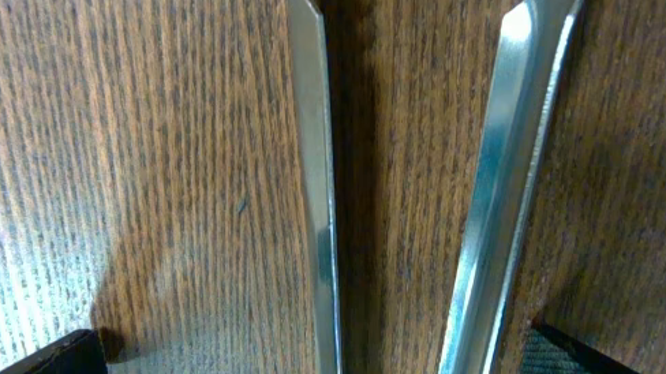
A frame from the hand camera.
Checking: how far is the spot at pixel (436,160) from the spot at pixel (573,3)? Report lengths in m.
0.033
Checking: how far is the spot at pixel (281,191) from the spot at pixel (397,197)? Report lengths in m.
0.022
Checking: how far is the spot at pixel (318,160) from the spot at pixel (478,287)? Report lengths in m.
0.042
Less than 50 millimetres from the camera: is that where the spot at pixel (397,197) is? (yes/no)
no
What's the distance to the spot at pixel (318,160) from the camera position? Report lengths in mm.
80
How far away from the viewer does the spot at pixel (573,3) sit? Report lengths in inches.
2.8
